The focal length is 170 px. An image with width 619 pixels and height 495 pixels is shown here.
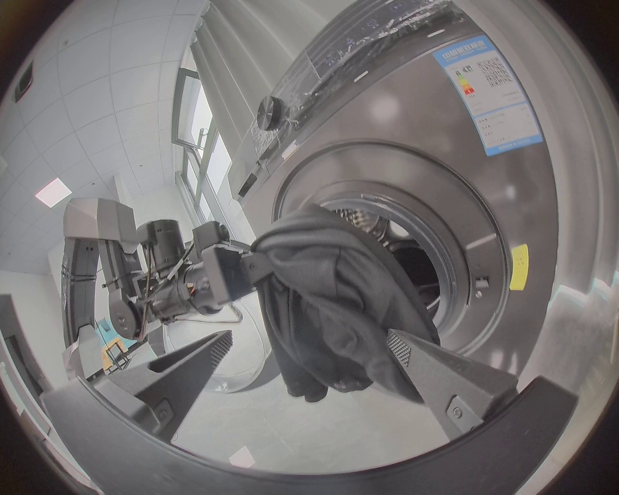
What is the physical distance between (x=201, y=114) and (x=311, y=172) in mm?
2494

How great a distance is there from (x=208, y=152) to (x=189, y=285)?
238.5 cm

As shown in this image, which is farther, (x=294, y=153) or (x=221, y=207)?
(x=221, y=207)

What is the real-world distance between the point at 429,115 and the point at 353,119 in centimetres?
8.4

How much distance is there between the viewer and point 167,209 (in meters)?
2.78

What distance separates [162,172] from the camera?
2.42 metres

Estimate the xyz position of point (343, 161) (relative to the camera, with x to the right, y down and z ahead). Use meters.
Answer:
(0.045, -0.114, 0.204)

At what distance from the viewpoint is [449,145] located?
0.376 feet

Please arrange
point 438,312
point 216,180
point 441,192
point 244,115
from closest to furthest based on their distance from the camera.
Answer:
point 441,192 → point 438,312 → point 244,115 → point 216,180

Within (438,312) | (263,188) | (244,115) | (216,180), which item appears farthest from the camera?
(216,180)

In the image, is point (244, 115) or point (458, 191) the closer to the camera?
point (458, 191)

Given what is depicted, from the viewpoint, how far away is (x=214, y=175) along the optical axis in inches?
81.45

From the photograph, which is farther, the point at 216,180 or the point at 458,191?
the point at 216,180

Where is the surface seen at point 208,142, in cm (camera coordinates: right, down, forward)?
(-125.3, -129.0, 165.6)

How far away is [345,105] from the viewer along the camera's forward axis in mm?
157

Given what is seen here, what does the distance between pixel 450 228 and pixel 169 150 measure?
3.58 metres

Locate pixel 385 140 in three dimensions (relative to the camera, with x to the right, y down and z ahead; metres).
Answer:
(0.082, -0.116, 0.155)

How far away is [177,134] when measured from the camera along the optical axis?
1769 millimetres

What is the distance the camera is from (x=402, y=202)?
0.18 meters

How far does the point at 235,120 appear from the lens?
2.873ft

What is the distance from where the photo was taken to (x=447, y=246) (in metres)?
0.16

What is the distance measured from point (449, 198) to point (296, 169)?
222 millimetres

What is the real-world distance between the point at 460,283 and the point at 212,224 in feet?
1.00
